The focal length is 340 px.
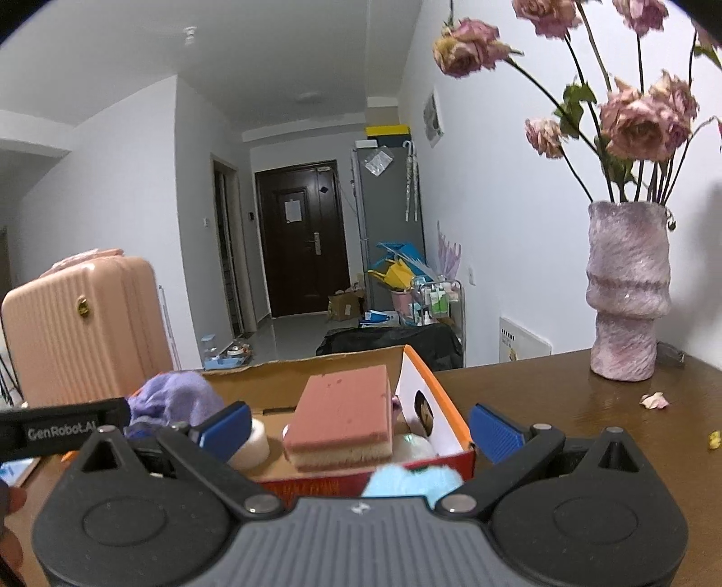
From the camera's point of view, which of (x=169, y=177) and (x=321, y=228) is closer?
(x=169, y=177)

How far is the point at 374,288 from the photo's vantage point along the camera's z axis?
9.789 ft

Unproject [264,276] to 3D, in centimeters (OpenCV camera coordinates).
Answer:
(-140.2, -71.2, 464.0)

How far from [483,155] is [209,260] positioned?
261.2 cm

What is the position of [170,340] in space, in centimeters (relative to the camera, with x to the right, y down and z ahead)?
(-164.1, 12.1, 255.2)

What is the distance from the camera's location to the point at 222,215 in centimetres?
344.4

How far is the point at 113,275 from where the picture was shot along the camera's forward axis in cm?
34.8

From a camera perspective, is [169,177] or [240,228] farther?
[240,228]

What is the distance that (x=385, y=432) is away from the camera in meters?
0.20

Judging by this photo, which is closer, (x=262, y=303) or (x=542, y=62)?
(x=542, y=62)

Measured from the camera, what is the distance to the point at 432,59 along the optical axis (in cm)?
159.5

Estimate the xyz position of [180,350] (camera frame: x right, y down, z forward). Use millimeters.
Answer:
(-1559, 206, 2581)

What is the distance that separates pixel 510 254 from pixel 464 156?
2.162 ft

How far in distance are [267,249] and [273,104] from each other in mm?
2047

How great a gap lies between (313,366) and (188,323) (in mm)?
2537

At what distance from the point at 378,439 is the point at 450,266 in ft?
6.68

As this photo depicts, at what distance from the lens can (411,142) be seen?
2652 millimetres

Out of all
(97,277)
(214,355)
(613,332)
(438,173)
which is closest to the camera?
(97,277)

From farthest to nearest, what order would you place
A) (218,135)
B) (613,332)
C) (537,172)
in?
(218,135) → (537,172) → (613,332)

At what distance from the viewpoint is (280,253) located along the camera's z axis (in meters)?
4.59

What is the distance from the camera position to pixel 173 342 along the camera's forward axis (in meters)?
2.56

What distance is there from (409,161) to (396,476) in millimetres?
2955

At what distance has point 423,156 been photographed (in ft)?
7.82
